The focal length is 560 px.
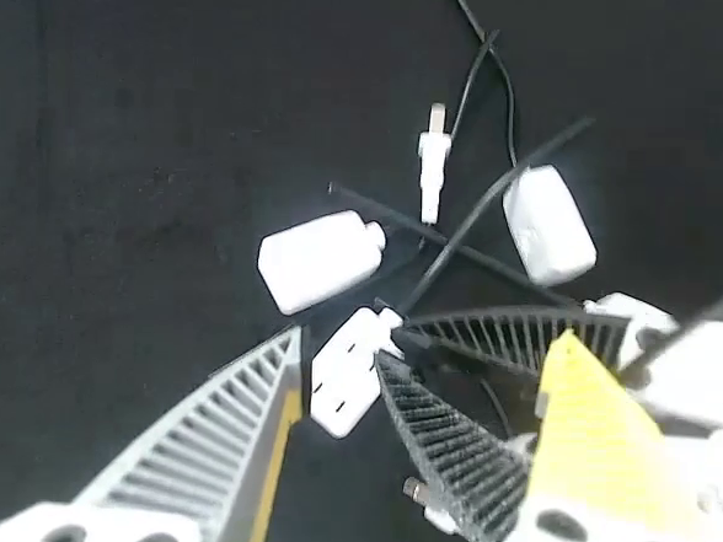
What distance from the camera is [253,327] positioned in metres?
0.25

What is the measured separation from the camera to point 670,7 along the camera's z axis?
1.054ft

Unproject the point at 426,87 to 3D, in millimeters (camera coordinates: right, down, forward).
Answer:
(34, -96, 293)

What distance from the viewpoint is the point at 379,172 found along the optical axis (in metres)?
0.28

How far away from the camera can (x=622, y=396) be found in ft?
0.34

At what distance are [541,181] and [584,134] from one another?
5.5cm

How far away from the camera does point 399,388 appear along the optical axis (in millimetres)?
155

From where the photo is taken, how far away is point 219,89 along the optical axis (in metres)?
0.28

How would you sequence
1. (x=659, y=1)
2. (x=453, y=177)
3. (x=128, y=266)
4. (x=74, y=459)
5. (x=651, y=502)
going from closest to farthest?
1. (x=651, y=502)
2. (x=74, y=459)
3. (x=128, y=266)
4. (x=453, y=177)
5. (x=659, y=1)

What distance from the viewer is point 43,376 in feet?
0.78

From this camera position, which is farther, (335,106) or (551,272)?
(335,106)

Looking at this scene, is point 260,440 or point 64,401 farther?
point 64,401

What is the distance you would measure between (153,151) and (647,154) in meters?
0.25

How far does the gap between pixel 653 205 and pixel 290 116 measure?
188 millimetres

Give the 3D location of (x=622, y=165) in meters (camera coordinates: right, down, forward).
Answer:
(0.134, -0.054, 0.293)

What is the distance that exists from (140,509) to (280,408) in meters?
0.03

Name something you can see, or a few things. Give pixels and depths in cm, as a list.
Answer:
- plain white block [320, 259]: 24.4 cm
- slim white plug [435, 168]: 26.7 cm
- small white socket block [348, 387]: 24.9 cm
- black table [106, 155]: 26.7 cm

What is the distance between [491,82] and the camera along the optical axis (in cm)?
29.7
